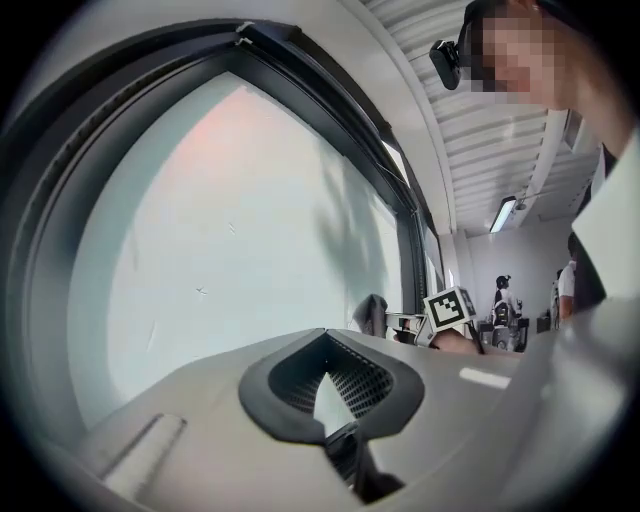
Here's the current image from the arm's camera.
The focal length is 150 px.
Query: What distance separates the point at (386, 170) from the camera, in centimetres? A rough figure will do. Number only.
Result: 42
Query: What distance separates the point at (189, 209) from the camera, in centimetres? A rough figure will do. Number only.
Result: 14
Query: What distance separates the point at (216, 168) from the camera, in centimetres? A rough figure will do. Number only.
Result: 16
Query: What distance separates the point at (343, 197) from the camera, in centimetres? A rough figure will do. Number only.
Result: 37
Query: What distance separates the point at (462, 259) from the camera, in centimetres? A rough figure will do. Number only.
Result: 227
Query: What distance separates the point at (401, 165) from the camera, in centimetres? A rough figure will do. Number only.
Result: 75
